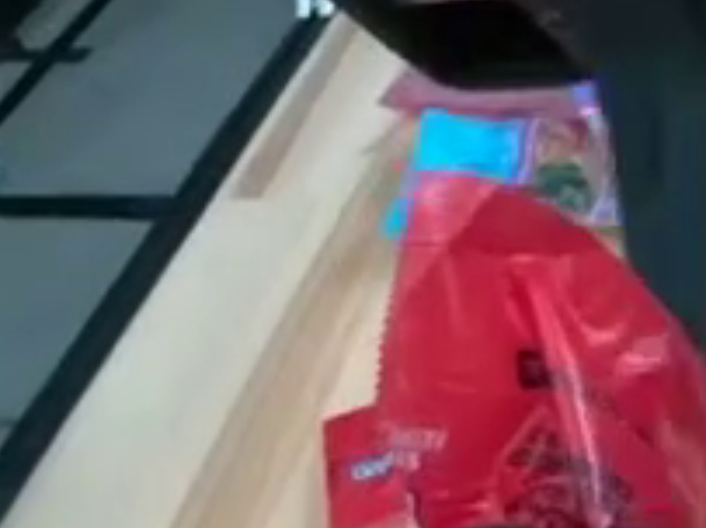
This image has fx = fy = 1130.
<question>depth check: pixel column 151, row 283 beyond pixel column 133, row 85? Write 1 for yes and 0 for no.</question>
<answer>0</answer>
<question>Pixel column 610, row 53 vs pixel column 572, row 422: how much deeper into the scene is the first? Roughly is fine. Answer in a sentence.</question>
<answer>From the viewpoint, pixel column 610, row 53 is farther than pixel column 572, row 422 by approximately 0.04 meters.</answer>
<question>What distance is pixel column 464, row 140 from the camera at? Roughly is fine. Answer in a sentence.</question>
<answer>In this image, the depth of pixel column 464, row 140 is roughly 0.42 meters.</answer>
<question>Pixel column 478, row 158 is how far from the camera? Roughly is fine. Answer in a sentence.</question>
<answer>Measured from the camera, pixel column 478, row 158 is 0.41 meters away.</answer>
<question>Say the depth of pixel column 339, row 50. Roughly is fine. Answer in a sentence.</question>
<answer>From the lens, pixel column 339, row 50 is about 0.52 meters away.</answer>
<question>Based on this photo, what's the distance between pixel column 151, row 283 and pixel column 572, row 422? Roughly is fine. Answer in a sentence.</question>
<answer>The distance of pixel column 151, row 283 from pixel column 572, row 422 is about 0.35 meters.</answer>
